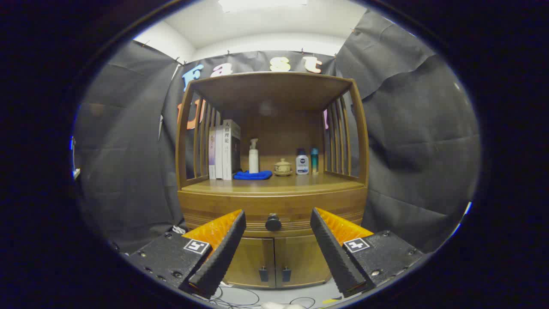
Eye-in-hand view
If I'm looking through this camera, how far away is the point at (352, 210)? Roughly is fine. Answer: about 13 inches
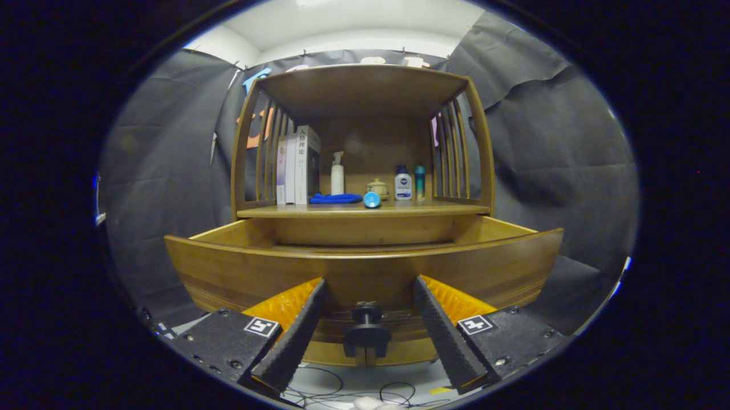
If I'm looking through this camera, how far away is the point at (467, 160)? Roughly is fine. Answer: about 16 inches
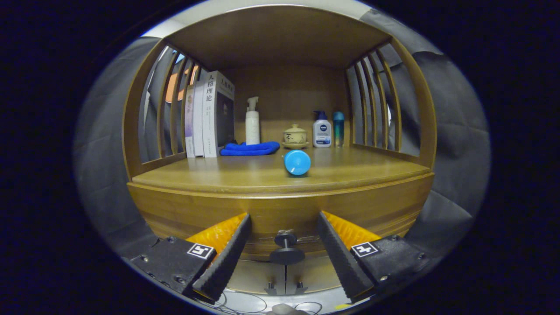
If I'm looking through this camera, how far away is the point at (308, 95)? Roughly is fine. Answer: about 18 inches
